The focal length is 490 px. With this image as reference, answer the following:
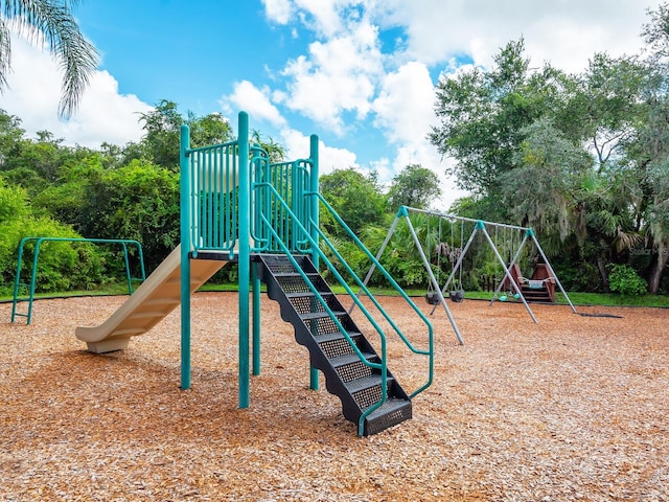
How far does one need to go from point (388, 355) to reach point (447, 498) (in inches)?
128

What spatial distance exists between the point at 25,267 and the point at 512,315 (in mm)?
10509

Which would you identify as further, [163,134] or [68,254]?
[163,134]

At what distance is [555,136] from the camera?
10.6 m

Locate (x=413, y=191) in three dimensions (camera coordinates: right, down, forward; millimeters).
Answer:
(3089, -2312, 19094)

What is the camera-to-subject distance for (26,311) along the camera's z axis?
27.6 feet

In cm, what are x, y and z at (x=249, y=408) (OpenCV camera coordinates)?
(-63, 116, 359)

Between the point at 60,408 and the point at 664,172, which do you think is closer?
the point at 60,408

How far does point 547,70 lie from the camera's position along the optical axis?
1352cm

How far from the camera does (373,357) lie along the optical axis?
357cm

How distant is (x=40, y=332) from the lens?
6582mm

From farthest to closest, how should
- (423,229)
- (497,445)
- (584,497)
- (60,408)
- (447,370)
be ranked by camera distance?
(423,229) → (447,370) → (60,408) → (497,445) → (584,497)

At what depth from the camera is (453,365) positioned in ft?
16.9

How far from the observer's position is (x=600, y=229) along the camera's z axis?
11.8 m

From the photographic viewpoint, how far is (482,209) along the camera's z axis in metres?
12.9

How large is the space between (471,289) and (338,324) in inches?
420

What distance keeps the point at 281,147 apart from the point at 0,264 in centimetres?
812

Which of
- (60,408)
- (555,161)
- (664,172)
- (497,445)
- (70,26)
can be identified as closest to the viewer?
(497,445)

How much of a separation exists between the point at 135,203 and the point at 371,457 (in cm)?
1191

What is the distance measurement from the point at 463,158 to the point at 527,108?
2225mm

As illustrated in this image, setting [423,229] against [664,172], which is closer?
[664,172]

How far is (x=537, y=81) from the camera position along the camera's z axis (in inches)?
528

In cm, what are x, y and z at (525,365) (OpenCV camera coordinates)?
(203, 122, 518)
